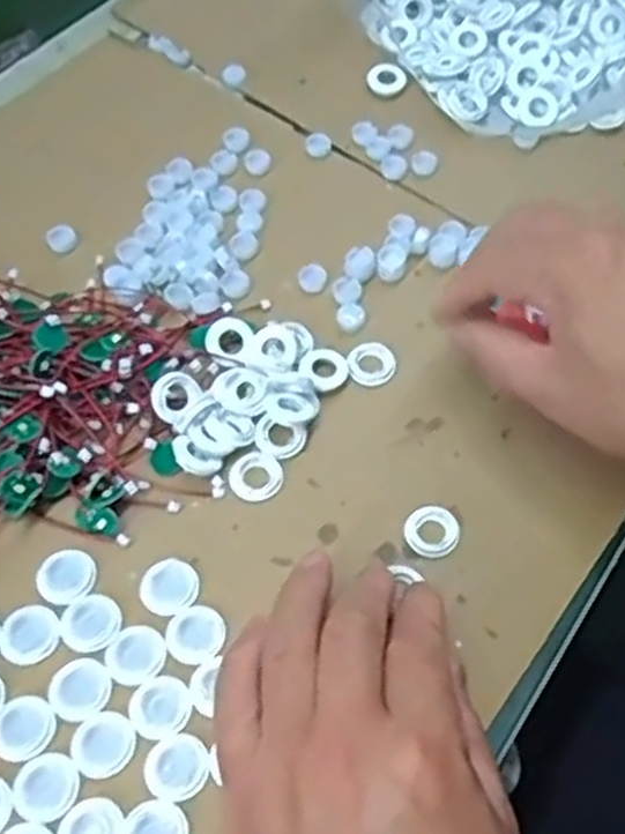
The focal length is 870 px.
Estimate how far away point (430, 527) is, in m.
0.371
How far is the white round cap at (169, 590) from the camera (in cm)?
35.4
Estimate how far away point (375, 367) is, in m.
0.412
